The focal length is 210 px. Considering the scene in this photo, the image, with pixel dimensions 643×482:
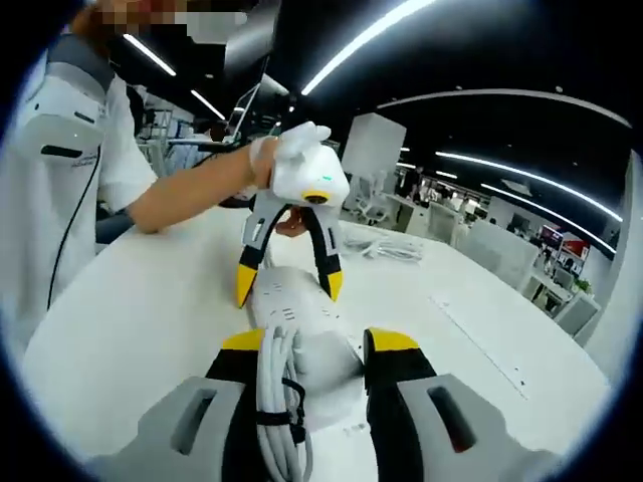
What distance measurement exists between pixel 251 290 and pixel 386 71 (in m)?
3.71

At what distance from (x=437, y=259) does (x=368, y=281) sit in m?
0.41

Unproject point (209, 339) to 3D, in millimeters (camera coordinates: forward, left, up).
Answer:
(164, 104, -94)

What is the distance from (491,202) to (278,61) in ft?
16.97

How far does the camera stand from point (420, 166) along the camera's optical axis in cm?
478.0

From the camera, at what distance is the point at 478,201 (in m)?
3.78

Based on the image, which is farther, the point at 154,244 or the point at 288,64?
the point at 288,64

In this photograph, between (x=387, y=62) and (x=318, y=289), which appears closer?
(x=318, y=289)

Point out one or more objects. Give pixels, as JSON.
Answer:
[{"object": "charger", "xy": [327, 362]}]

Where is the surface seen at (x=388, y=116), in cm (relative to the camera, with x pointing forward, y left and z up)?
(420.4, -158.3, 288.1)

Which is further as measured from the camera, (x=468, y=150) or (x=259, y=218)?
(x=468, y=150)

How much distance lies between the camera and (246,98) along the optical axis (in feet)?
2.42

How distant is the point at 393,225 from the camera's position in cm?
337.2

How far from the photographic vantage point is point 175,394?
0.04m

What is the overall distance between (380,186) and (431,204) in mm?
1666

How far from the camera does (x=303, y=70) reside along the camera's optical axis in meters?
3.03

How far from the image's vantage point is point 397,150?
4.08 metres

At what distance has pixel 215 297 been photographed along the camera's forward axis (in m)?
0.22
